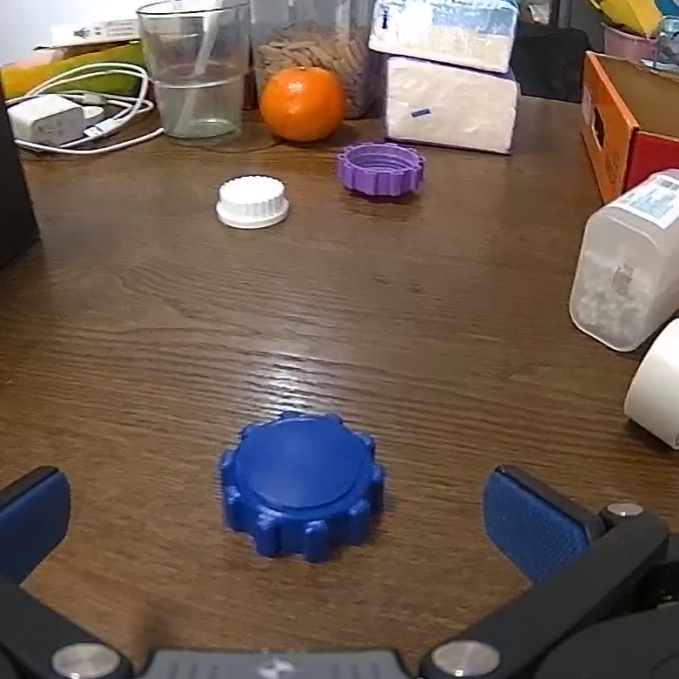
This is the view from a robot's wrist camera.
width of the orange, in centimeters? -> about 6.5 centimeters
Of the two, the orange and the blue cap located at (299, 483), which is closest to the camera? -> the blue cap
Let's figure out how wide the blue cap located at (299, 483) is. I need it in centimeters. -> about 5.3 centimeters
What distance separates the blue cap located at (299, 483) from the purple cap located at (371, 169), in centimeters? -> about 24.7 centimeters
